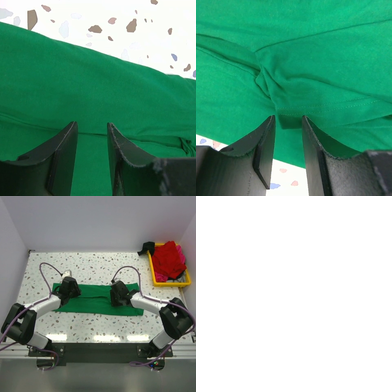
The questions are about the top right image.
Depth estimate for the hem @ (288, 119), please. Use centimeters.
The camera is 16.0 centimeters from the hem @ (288, 119).

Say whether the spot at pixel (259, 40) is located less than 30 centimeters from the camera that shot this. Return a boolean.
true

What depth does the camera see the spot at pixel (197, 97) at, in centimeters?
I'd estimate 17.8 centimeters.

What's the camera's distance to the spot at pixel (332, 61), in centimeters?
14.8 centimeters from the camera.

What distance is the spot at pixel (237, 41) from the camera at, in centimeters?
The spot at pixel (237, 41) sits about 14.3 centimeters away.

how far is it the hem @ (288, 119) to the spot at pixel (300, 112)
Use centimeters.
About 1.4 centimeters.

